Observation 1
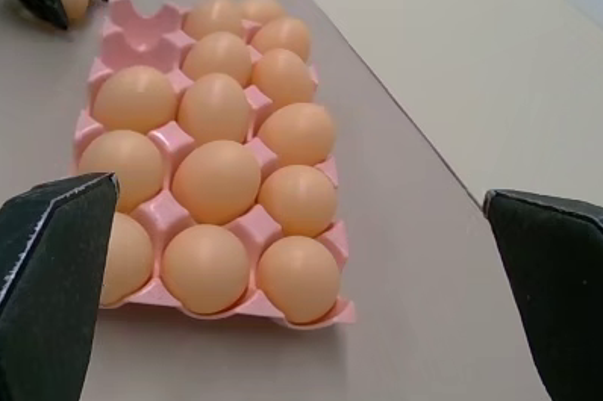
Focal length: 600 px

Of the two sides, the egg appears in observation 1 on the left.
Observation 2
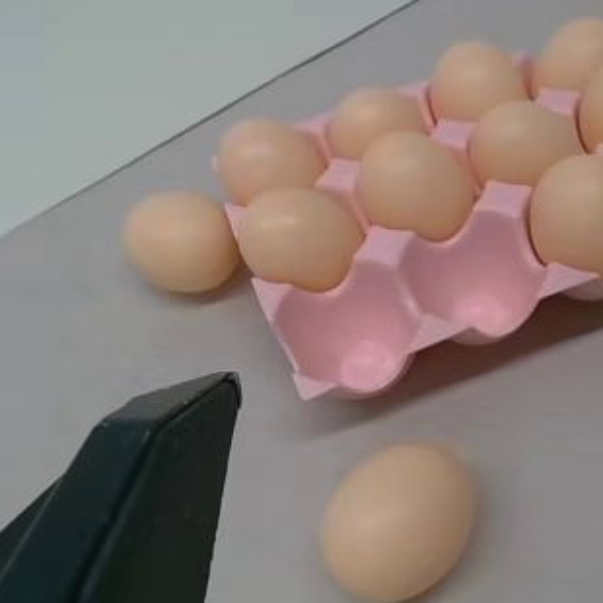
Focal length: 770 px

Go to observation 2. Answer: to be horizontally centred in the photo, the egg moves left.
